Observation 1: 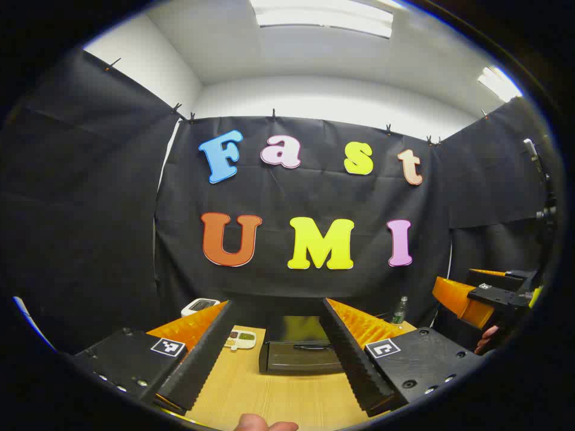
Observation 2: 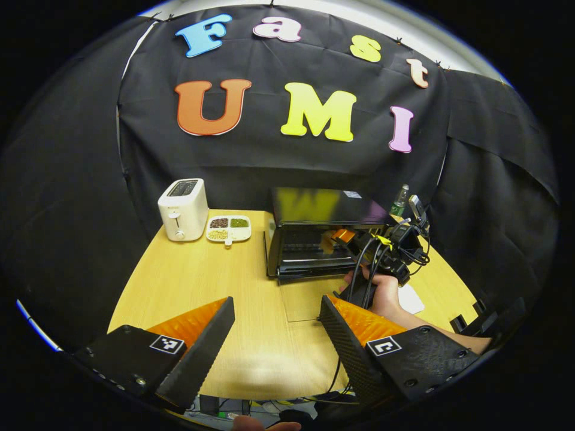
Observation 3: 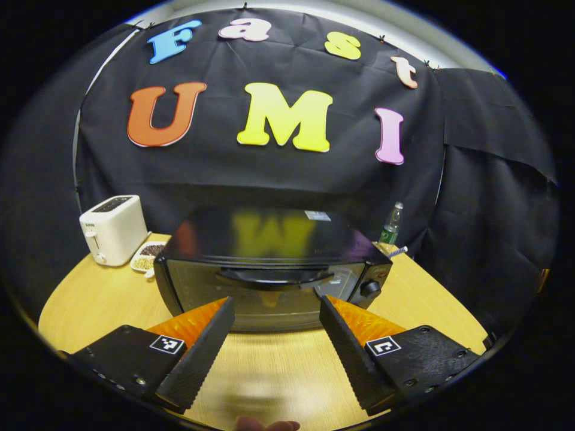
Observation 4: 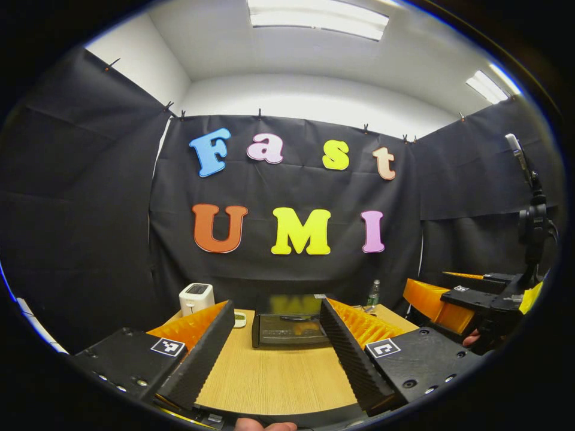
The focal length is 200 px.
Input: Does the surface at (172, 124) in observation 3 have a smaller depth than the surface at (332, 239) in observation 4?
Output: Yes.
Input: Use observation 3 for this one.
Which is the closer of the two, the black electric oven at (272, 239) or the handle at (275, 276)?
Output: The handle.
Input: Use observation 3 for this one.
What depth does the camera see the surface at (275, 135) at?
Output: 62.4 cm.
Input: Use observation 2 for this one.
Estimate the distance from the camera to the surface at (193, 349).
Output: 6.3 cm.
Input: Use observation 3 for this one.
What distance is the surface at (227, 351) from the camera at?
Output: 22.6 cm.
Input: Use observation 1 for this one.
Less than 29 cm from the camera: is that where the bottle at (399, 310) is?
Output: No.
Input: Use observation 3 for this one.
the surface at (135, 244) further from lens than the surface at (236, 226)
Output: Yes.
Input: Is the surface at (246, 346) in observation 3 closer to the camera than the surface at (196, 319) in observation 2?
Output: No.
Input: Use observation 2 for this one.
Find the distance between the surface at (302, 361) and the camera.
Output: 26.6 cm.
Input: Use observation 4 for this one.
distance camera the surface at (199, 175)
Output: 100.3 cm.
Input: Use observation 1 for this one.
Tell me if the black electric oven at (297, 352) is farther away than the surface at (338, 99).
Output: No.
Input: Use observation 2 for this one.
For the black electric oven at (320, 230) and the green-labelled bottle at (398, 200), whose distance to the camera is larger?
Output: The green-labelled bottle.
